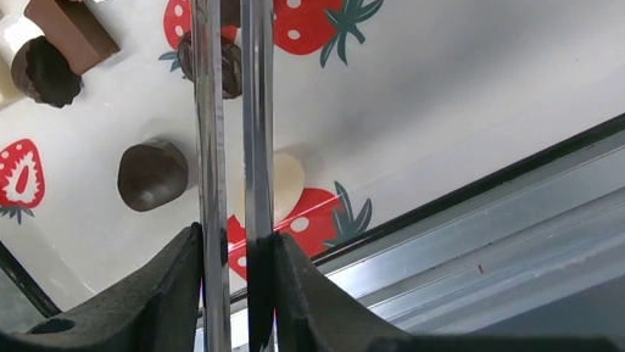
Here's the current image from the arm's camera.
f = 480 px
In an image editor, if I drag the gripper horizontally until it overlaps the chocolate at pixel 68,24, which direction, right or left, do I drag?
Options: right | left
left
Turning the camera which way, left or right, would succeed in moving the white strawberry-print tray at pixel 458,33 toward the centre of the frame?
Options: right | left
right
